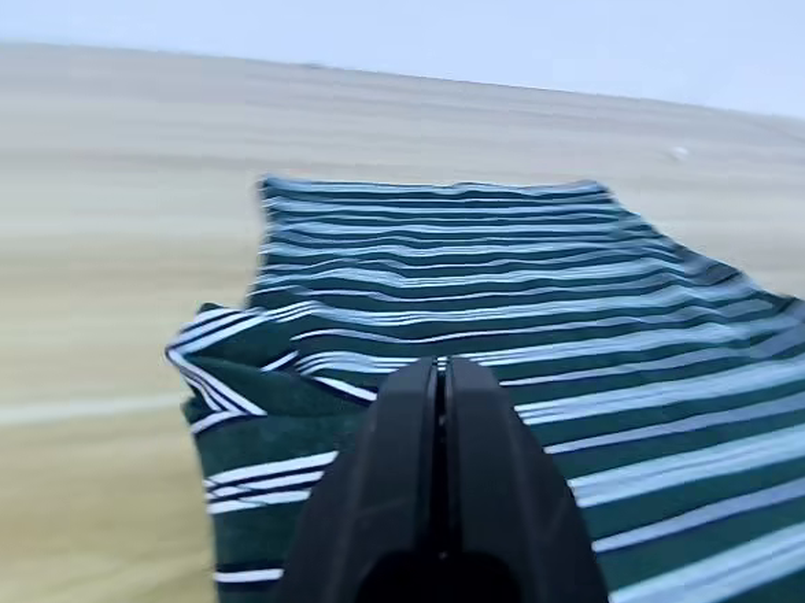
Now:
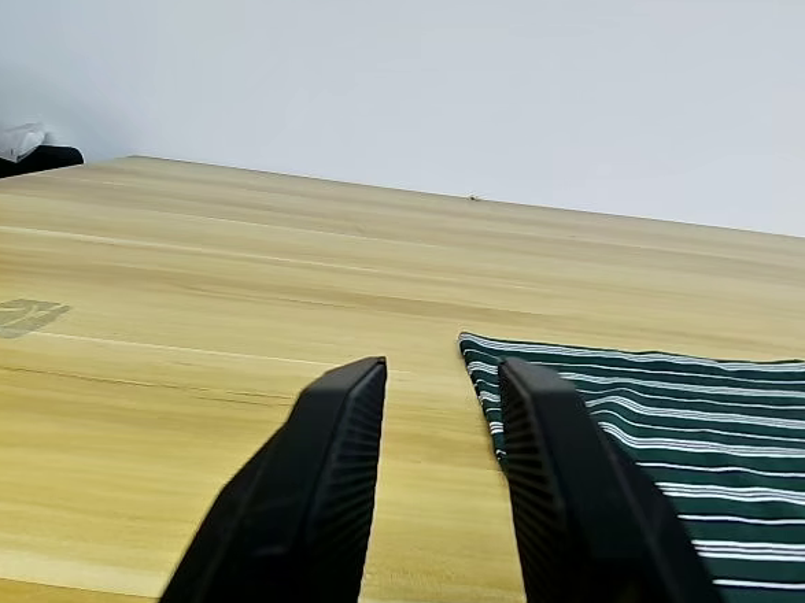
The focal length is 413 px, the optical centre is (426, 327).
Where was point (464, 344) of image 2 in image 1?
[263, 185]
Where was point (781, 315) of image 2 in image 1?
[591, 155]
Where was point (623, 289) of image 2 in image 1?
[451, 141]
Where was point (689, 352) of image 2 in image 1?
[499, 182]
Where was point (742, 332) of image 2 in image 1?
[553, 169]
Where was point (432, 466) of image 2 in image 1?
[205, 295]
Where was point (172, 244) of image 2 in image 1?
out of view
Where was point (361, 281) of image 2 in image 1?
[144, 143]
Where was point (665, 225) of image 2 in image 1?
[508, 89]
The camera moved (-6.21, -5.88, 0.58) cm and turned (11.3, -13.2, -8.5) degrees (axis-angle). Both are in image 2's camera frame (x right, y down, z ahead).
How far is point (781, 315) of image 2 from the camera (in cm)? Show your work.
Match in image 1: (591, 155)
Lens distortion: small
With the camera's turn undone = (591, 155) rotated by (-11.3, 13.2, 8.5) degrees = (721, 263)
Parallax in x = 721 - 781 = -60 px
Pixels from centre = 721 - 426 = 295 px
Depth = (focal length × move right - pixels from centre × move ahead) / parallax = (413 × (-6.21) - 295 × 0.58) / (-60) = (-2564.73 - 171.1) / (-60) = -2735.83 / (-60) = 45.6 cm
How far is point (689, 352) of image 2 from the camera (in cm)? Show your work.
Match in image 1: (499, 182)
Lens distortion: small
With the camera's turn undone = (499, 182) rotated by (-11.3, 13.2, 8.5) degrees = (613, 281)
Parallax in x = 613 - 689 = -76 px
Pixels from centre = 613 - 426 = 187 px
Depth = (focal length × move right - pixels from centre × move ahead) / parallax = (413 × (-6.21) - 187 × 0.58) / (-76) = (-2564.73 - 108.46) / (-76) = -2673.19 / (-76) = 35.2 cm
